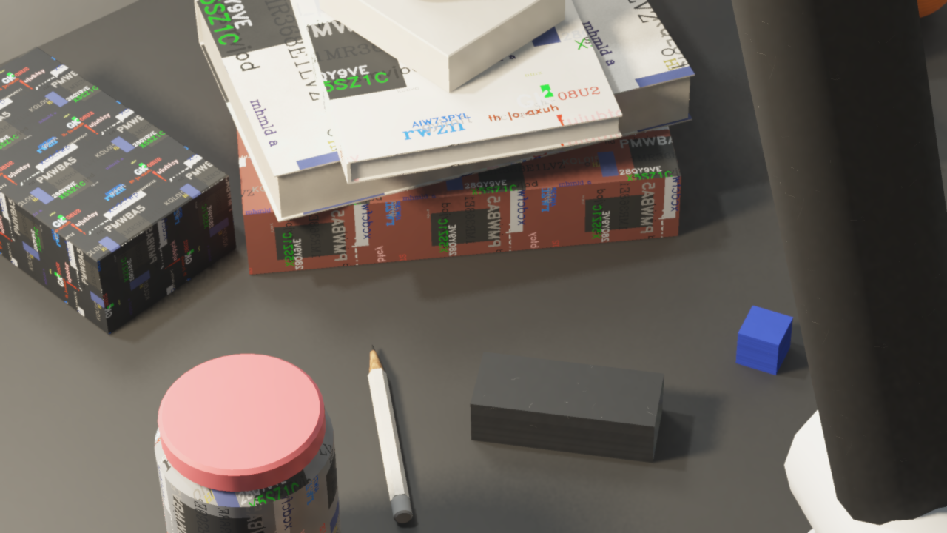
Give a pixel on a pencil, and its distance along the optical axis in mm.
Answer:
(389, 441), 1363 mm

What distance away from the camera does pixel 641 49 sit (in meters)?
1.481

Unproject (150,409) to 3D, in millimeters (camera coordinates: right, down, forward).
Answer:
(-174, 77, 1396)

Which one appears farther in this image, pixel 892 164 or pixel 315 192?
pixel 315 192

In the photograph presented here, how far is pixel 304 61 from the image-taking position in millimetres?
1479

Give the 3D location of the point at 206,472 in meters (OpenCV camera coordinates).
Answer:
(-0.123, 0.095, 1.192)

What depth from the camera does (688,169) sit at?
152.9cm

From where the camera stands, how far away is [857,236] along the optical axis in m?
1.020

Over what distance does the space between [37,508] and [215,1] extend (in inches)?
13.35

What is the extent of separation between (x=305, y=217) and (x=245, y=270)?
55 mm

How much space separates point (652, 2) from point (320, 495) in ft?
1.758

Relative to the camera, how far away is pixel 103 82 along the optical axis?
1597 millimetres

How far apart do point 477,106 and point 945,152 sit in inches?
11.84

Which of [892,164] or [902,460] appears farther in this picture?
[902,460]

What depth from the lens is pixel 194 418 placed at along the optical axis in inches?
47.77

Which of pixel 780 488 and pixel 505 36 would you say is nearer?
pixel 780 488

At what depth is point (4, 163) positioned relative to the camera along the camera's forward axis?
1.456 m

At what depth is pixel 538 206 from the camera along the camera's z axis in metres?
1.459
